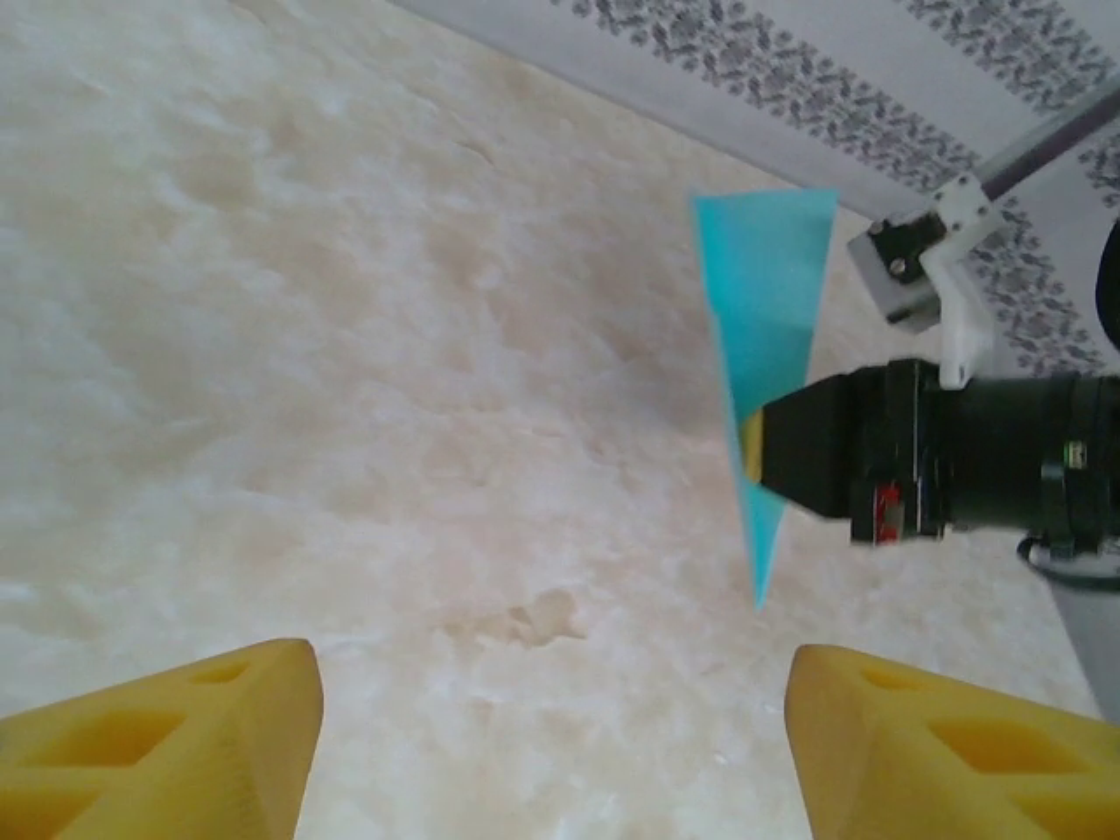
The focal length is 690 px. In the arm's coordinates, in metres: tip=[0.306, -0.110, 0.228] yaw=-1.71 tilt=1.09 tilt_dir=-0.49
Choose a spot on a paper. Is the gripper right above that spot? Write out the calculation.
Paper: pixel (760, 240)
Going straight down, the gripper lands at: (222, 766)
Error right in the image ~ 0.153 m
Error up in the image ~ 0.218 m
Image right, in the arm's axes = (cos(yaw), sin(yaw)) = (cos(-1.71), sin(-1.71)) = (-0.139, -0.990)
Image up, in the arm's axes = (-sin(yaw), cos(yaw)) = (0.990, -0.139)
Move = error right * image right + error up * image up = 0.153 * (-0.139, -0.990) + 0.218 * (0.990, -0.139) = (0.195, -0.182) m
Target = tip + move = (0.306, -0.110) + (0.195, -0.182) = (0.501, -0.292) m
Distance to move = sqrt(0.195**2 + (-0.182)**2) = 0.267 m
Lined up (within 0.02 m)? 0.267 >= 0.02, so no
